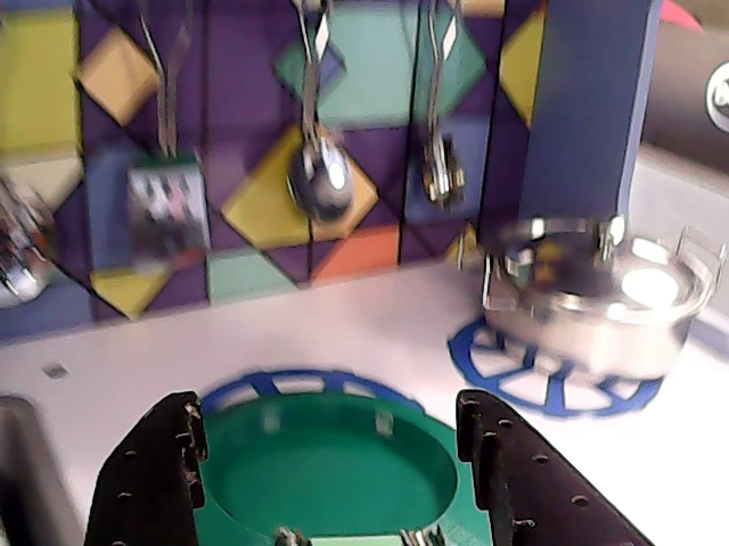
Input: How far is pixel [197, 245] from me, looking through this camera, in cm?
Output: 35.3
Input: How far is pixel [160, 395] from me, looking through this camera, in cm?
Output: 31.7
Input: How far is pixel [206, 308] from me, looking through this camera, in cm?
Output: 39.2
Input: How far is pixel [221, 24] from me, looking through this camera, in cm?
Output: 33.3
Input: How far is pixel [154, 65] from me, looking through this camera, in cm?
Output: 32.5
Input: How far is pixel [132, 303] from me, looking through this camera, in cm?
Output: 36.6
